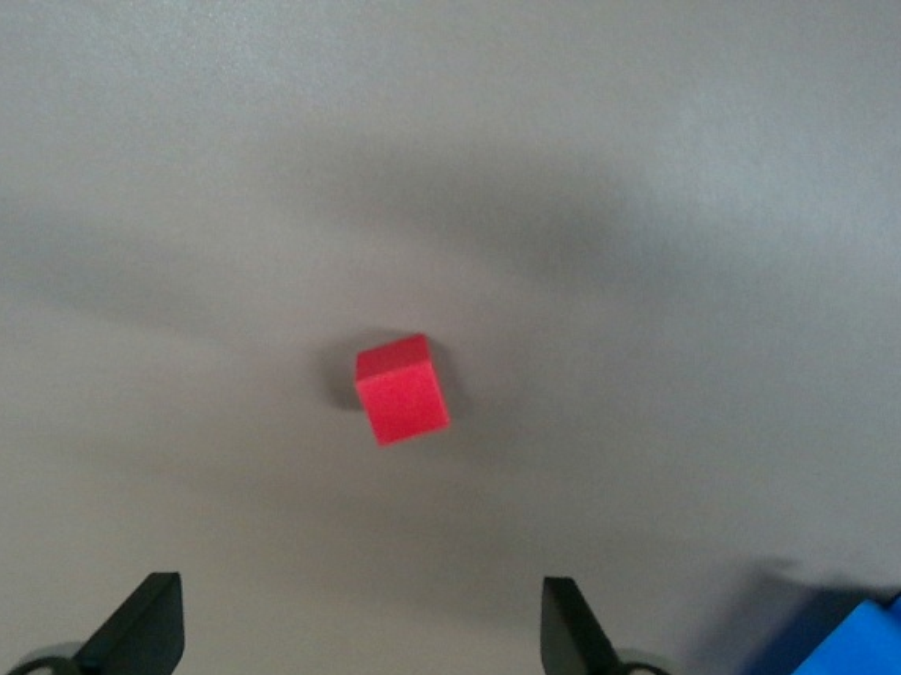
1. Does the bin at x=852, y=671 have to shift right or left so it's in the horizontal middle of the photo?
left
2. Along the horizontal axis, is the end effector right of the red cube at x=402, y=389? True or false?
false
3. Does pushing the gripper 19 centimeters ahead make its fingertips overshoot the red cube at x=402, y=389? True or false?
true
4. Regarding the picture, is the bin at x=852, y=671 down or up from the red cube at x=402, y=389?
down
